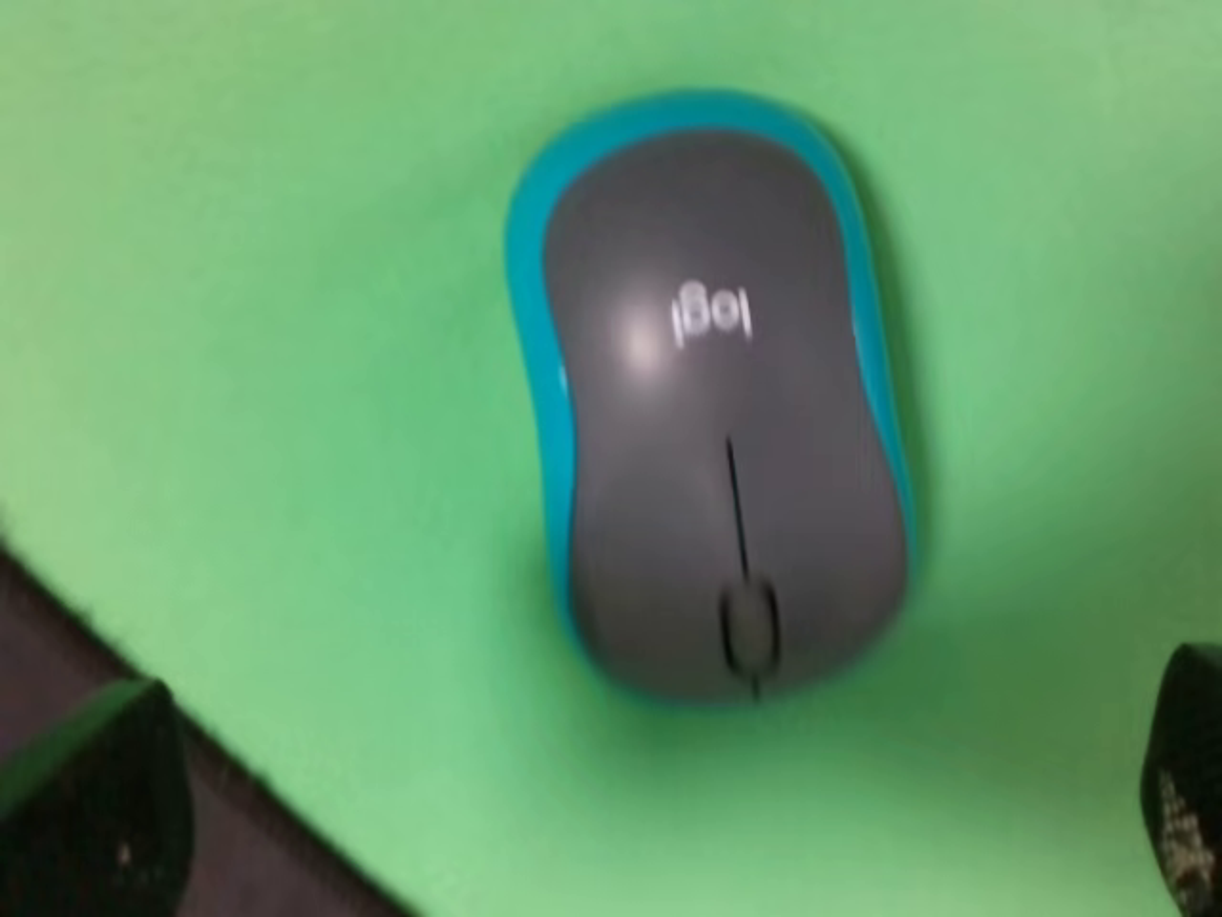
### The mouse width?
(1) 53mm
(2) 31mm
(1)

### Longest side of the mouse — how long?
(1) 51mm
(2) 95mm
(2)

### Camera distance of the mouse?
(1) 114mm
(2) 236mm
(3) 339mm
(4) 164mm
(4)

